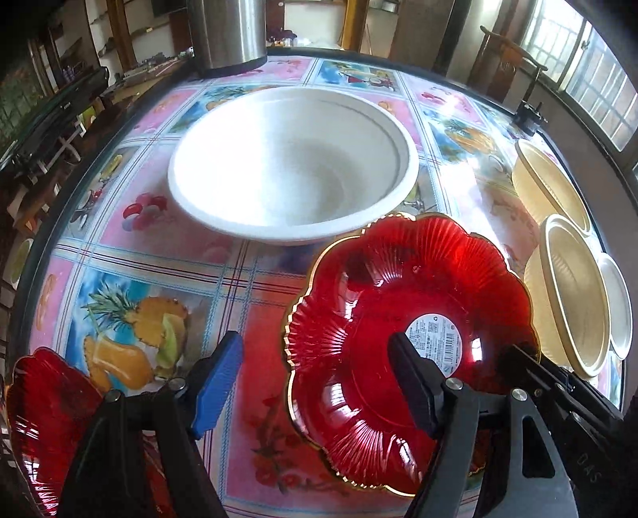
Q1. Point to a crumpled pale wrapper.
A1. I can't spot any crumpled pale wrapper.

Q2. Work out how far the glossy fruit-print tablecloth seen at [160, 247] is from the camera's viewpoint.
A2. 148 millimeters

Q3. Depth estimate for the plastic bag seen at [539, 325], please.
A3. This image doesn't seem to have a plastic bag in it.

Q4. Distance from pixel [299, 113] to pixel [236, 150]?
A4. 58 millimeters

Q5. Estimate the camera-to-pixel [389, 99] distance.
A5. 255 millimeters

